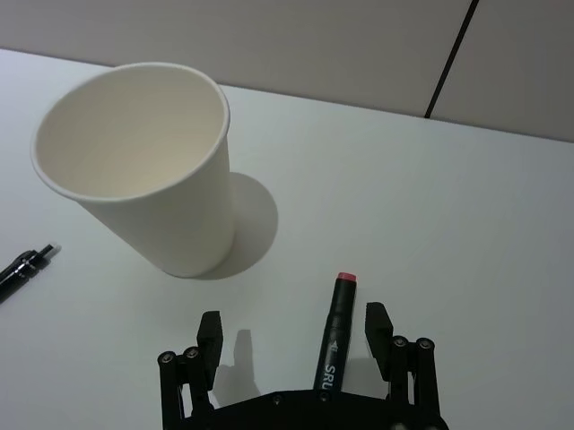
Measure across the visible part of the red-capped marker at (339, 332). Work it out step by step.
Actual size ≈ 1.5 cm
Edges: (325, 330), (349, 334)
Size in the image = √((349 - 325)² + (334 - 330)²) = 24 px
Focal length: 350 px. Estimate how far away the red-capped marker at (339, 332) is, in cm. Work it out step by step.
Depth = focal length · actual size / size in the image = 350 · 1.5 / 24 = 21.9 cm
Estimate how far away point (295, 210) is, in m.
0.267
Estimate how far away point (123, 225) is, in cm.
15.8
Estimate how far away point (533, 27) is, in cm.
22.6
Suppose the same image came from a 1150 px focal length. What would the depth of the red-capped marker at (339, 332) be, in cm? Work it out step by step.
Depth = focal length · actual size / size in the image = 1150 · 1.5 / 24 = 71.9 cm
